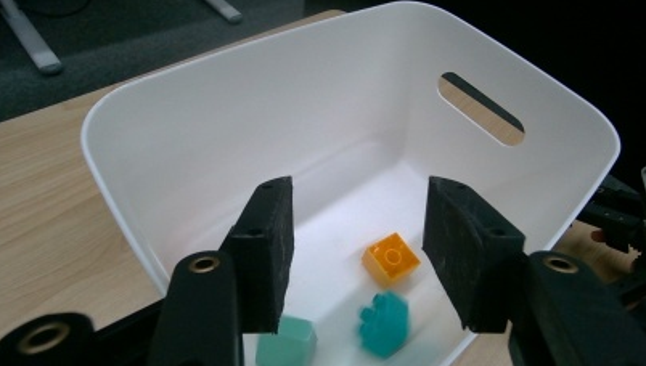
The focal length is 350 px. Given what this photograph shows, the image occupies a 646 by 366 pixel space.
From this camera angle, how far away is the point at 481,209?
0.275 feet

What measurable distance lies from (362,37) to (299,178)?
133 millimetres

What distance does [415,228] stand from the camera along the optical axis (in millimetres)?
316

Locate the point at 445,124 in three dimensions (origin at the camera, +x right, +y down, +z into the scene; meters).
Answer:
(0.108, -0.052, 0.306)

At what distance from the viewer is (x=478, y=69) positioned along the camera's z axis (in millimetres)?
264

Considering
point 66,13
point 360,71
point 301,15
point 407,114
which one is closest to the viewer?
point 360,71

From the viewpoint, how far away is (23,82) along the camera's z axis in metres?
1.190

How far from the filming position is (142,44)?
4.630 ft

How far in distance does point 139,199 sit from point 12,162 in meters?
0.186

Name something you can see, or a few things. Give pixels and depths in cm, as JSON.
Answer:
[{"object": "pale green brick", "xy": [285, 345], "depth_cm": 21.7}, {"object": "blurred teal brick", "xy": [383, 323], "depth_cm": 23.9}, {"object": "orange brick", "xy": [392, 257], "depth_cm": 27.4}]

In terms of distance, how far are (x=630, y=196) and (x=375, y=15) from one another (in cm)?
26.1

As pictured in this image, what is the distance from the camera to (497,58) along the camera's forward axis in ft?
0.819

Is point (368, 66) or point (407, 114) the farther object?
point (407, 114)

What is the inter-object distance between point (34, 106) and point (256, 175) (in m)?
1.259

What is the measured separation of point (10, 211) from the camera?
27.2 cm

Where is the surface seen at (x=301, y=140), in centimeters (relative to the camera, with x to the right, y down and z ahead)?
(-1.9, -3.7, 30.0)

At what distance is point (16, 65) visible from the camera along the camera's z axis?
4.050 ft

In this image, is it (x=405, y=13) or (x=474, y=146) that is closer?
(x=405, y=13)
